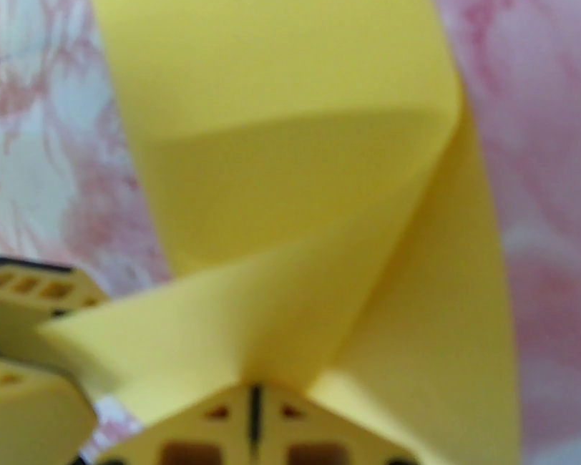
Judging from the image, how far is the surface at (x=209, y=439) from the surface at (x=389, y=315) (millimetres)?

40 millimetres

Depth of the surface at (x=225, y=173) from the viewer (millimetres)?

108 millimetres

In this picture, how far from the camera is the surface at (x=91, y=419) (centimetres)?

9.0 centimetres

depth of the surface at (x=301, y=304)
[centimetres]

8.4 centimetres

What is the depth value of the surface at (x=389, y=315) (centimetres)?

8.9 centimetres

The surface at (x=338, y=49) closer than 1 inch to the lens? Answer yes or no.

No

